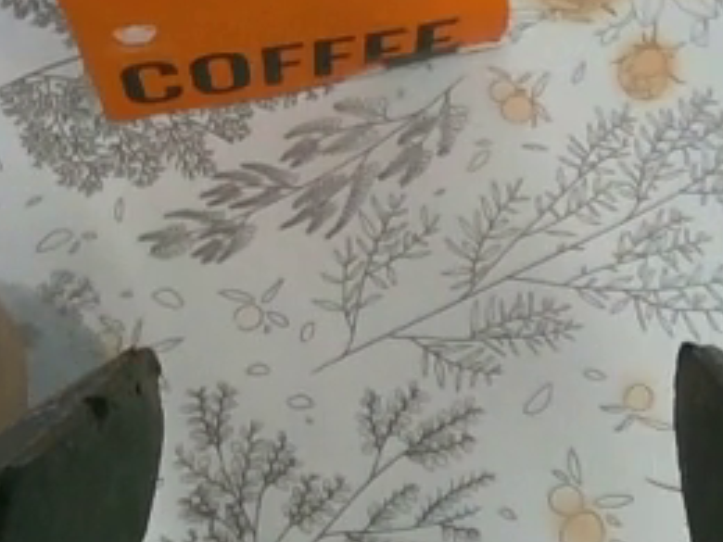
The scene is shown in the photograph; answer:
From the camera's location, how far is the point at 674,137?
1.119 ft

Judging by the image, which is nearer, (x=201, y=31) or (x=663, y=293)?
(x=201, y=31)

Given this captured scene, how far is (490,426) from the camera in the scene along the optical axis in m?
0.315

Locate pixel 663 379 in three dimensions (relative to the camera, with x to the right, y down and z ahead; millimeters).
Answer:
(89, 32, 319)

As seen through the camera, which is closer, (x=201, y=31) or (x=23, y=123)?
(x=201, y=31)

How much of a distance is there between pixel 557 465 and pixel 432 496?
1.46 inches

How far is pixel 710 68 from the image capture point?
0.348m

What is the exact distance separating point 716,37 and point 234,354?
187 mm

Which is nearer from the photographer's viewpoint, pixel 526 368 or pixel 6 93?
pixel 526 368

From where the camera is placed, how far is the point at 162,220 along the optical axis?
0.331 meters

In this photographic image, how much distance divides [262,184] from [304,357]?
2.17 inches

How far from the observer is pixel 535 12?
35.3cm

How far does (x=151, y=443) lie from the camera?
14.9 centimetres

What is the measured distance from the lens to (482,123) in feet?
1.120

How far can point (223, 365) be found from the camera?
319 millimetres

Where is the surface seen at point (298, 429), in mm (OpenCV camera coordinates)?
(-18, 45, 314)

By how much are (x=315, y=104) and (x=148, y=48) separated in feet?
0.203

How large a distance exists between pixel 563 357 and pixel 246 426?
0.309ft

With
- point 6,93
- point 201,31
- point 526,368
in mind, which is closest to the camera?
point 201,31

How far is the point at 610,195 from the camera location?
335 mm

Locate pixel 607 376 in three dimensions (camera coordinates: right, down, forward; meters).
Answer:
(0.073, 0.031, 0.319)

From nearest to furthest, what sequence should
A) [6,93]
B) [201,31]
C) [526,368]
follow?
[201,31] < [526,368] < [6,93]

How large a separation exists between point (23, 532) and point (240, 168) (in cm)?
24.3
